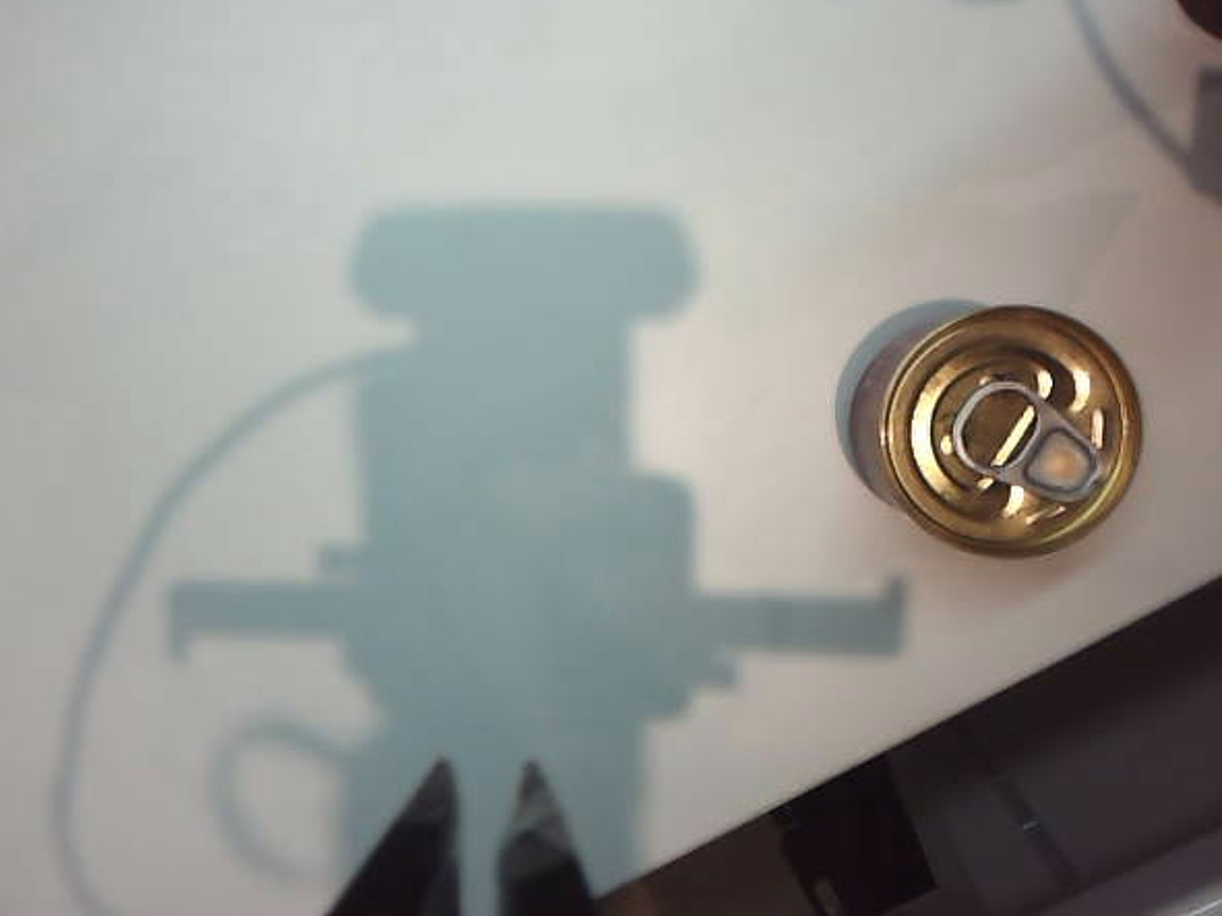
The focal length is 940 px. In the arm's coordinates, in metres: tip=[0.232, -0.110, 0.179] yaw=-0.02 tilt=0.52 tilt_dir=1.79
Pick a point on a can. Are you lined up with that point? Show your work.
Can: at (995, 424)
Going straight down, the gripper lands at: (621, 567)
Error right in the picture ≈ 0.084 m
Error up in the picture ≈ 0.041 m
Picture right, in the arm's axes = (cos(yaw), sin(yaw)) = (cos(-0.02), sin(-0.02)) = (1.000, -0.020)
Picture up, in the arm's axes = (-sin(yaw), cos(yaw)) = (0.020, 1.000)
Move = error right · picture right + error up · picture up = 0.084 · (1.000, -0.020) + 0.041 · (0.020, 1.000) = (0.085, 0.039) m
Goal = tip + move = (0.232, -0.110) + (0.085, 0.039) = (0.317, -0.071) m
Length of the move = √(0.085² + 0.039²) = 0.094 m
Lined up (within 0.02 m)? 0.094 ≥ 0.02, so no
